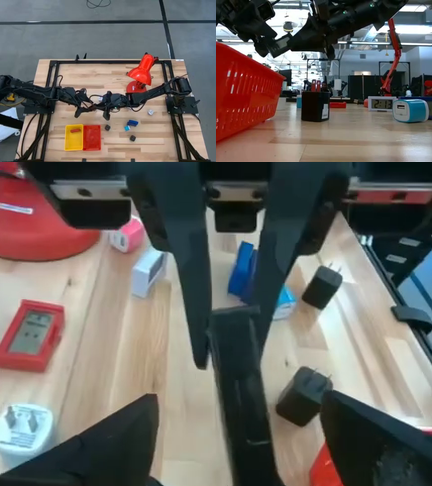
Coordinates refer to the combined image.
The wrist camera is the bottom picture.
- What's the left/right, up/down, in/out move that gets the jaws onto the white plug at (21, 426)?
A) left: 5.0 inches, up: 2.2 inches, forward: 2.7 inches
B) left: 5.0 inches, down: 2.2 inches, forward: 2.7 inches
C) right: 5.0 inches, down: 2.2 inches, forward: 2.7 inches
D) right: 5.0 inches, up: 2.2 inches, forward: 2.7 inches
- B) left: 5.0 inches, down: 2.2 inches, forward: 2.7 inches
